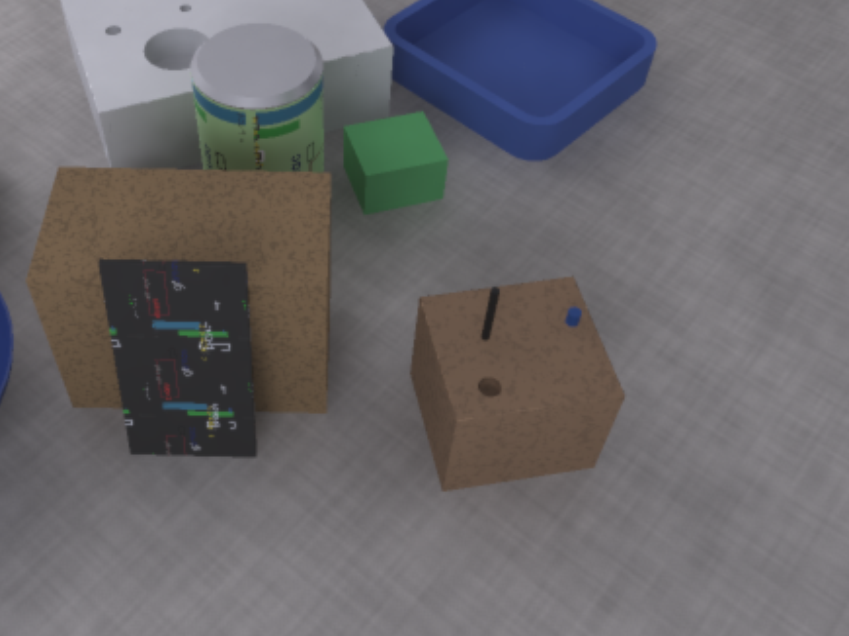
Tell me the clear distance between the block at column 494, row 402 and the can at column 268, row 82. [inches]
4.9

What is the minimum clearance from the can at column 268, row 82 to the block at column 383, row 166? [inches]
0.8

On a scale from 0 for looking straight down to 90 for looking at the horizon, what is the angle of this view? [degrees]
38

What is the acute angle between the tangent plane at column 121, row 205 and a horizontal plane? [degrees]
0

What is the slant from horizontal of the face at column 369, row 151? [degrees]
1

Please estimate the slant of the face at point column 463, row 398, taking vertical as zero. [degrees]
89

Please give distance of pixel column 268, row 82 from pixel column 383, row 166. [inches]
4.0

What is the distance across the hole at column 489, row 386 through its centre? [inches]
0.4

